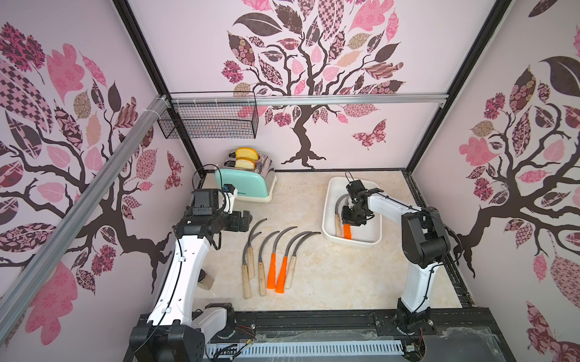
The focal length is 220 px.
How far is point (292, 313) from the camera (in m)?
0.785
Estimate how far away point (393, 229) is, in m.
1.005
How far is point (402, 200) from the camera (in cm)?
111.3
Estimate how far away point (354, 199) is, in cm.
78.5
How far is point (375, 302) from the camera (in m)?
0.810
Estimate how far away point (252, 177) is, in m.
0.997
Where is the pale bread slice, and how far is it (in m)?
(244, 163), 0.997 m
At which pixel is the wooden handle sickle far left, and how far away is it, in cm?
(247, 286), 83.1 cm
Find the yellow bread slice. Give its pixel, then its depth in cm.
(255, 156), 103.4 cm
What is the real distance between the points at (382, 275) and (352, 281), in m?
0.126
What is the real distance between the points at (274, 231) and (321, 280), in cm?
29.2
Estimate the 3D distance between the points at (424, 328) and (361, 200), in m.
0.481
